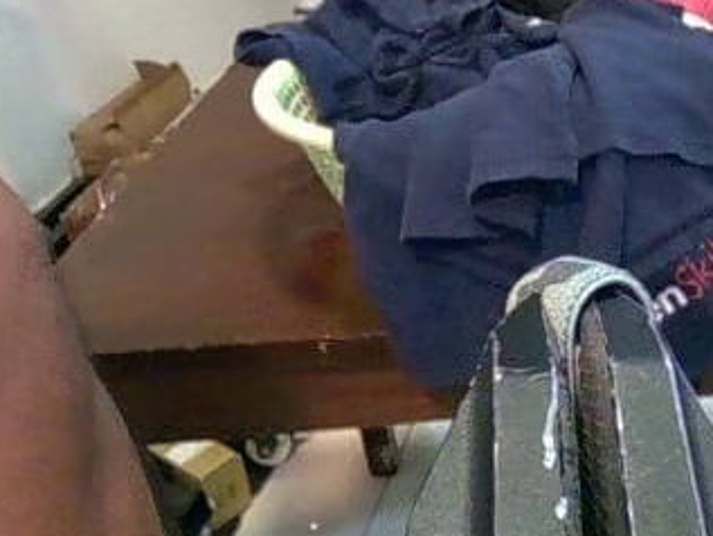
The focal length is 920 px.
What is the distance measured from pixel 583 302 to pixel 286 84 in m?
0.541

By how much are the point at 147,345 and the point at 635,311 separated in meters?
0.460

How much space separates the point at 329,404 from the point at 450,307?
0.109 meters

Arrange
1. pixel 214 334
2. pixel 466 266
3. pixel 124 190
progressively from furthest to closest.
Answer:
pixel 124 190 → pixel 214 334 → pixel 466 266

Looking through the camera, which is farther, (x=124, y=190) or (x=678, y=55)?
(x=124, y=190)

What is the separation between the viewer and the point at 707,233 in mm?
426

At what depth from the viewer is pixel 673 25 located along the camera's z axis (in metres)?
0.468

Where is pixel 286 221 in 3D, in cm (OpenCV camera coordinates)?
(-4.5, -3.2, 62.0)

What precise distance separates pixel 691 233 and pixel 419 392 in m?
0.173

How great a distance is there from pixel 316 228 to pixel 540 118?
8.79 inches

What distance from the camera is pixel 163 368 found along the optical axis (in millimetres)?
532

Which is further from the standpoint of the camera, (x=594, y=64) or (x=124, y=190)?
(x=124, y=190)

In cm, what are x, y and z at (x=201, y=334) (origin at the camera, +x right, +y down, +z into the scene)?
(-8.4, 3.5, 52.9)

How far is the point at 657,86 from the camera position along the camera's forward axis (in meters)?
0.434

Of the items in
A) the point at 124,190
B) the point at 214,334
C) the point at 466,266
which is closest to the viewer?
the point at 466,266

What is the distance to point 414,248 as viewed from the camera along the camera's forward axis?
17.44 inches

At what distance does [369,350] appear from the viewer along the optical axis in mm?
497

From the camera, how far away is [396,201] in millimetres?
447

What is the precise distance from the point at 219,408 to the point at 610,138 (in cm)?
27.2

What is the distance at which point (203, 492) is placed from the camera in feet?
4.199

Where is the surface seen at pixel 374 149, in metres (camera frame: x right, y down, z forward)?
(0.010, -0.060, 0.457)

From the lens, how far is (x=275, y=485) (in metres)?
1.404
